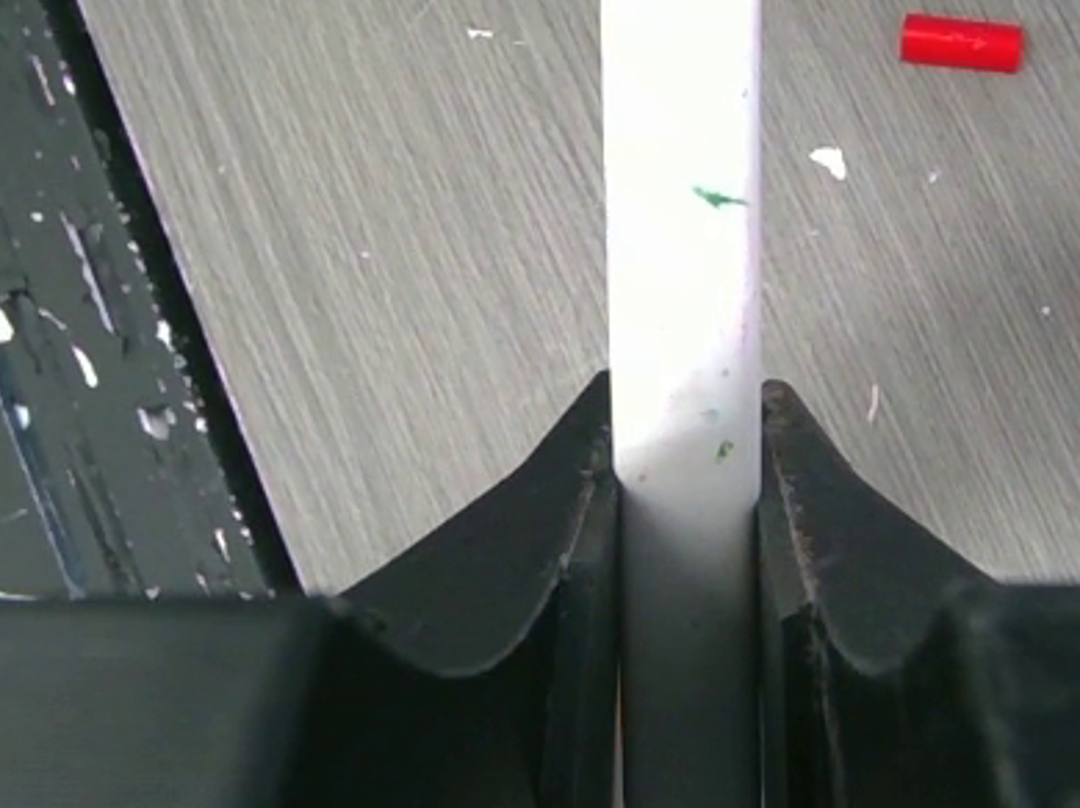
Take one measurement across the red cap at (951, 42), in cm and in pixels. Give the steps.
Actual size ≈ 3.1 cm
Opposite edges: (901, 36), (1022, 51)
Size in pixels = √((1022 - 901)² + (51 - 36)²) = 122 px
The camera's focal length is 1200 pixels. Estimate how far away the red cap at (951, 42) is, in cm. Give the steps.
Distance = focal length · actual size / size in pixels = 1200 · 3.1 / 122 = 30.5 cm
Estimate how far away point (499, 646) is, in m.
0.069
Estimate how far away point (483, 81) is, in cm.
33.9
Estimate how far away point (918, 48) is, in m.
0.307
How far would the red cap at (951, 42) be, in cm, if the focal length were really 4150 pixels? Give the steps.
Distance = focal length · actual size / size in pixels = 4150 · 3.1 / 122 = 105.5 cm
